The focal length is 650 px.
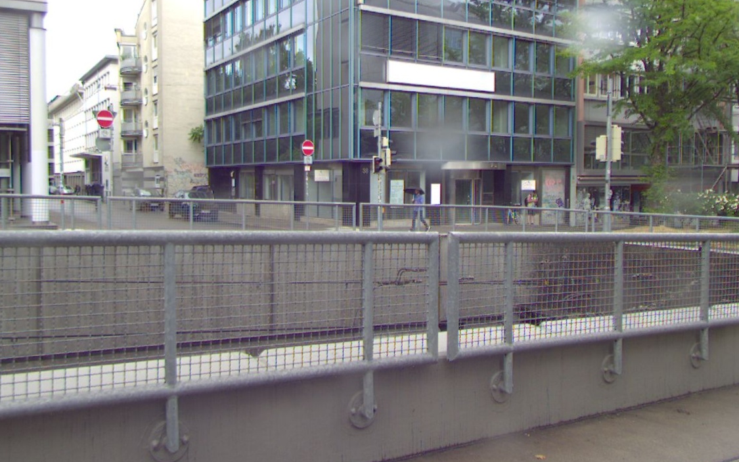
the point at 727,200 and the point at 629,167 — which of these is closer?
the point at 727,200

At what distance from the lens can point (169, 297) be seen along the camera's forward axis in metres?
10.7

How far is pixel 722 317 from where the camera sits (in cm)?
516

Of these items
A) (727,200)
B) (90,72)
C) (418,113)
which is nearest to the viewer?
(418,113)

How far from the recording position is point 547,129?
3458 centimetres

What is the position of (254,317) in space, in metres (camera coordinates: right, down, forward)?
(-2.09, 1.50, 11.65)

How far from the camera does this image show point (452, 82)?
3009 cm

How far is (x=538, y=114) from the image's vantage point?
123 feet

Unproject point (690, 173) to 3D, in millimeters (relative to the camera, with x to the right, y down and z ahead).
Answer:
(20506, -3575, 43345)

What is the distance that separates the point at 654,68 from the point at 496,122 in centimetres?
734

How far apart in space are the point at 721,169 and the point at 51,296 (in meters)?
45.6

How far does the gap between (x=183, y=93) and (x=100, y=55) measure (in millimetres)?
23611

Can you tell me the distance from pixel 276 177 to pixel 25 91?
52.8ft

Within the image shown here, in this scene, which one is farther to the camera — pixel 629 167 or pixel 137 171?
pixel 137 171

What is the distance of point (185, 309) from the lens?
1093cm

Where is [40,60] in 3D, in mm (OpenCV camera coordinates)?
(-10540, -5232, 19753)

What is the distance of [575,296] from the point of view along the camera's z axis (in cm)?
412

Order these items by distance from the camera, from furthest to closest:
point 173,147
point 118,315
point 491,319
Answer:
point 173,147
point 491,319
point 118,315

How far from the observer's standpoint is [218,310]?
1122 centimetres

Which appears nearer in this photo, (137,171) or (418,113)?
(418,113)

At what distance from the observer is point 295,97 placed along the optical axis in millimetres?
31763

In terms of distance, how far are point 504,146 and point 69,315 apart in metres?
26.1

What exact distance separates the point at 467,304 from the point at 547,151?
21890 mm
